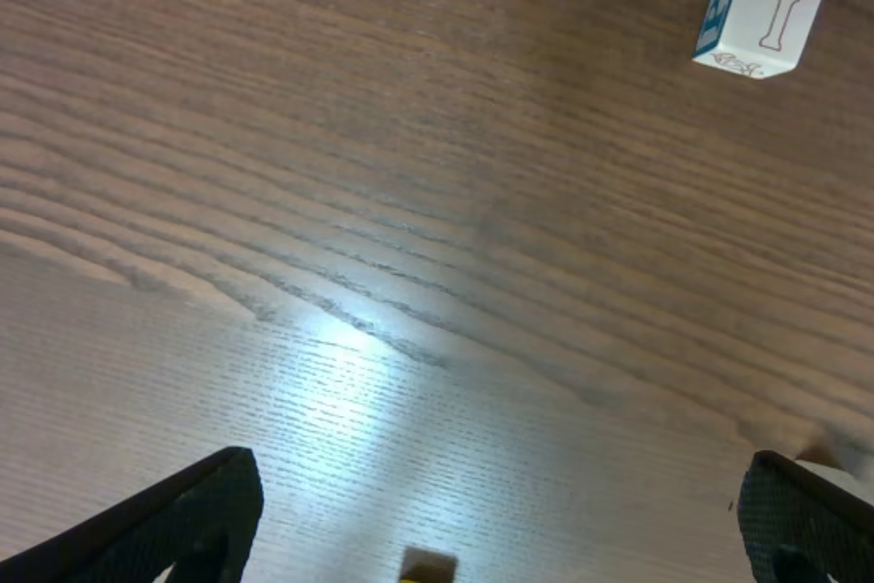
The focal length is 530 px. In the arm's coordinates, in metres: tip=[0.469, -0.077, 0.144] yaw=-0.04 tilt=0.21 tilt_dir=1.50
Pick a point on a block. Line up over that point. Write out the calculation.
Block: at (753, 38)
Where the gripper would land: (491, 285)
Error right in the picture: about 0.093 m
Error up in the picture: about 0.100 m
Picture right, in the arm's axes = (cos(yaw), sin(yaw)) = (cos(-0.04), sin(-0.04)) = (0.999, -0.040)
Picture up, in the arm's axes = (-sin(yaw), cos(yaw)) = (0.040, 0.999)
Move = error right * picture right + error up * picture up = 0.093 * (0.999, -0.040) + 0.100 * (0.040, 0.999) = (0.097, 0.096) m
New position = tip + move = (0.469, -0.077) + (0.097, 0.096) = (0.566, 0.019) m
Distance to move = sqrt(0.097^2 + 0.096^2) = 0.136 m
Already lined up (within 0.02 m)? 0.136 >= 0.02, so no
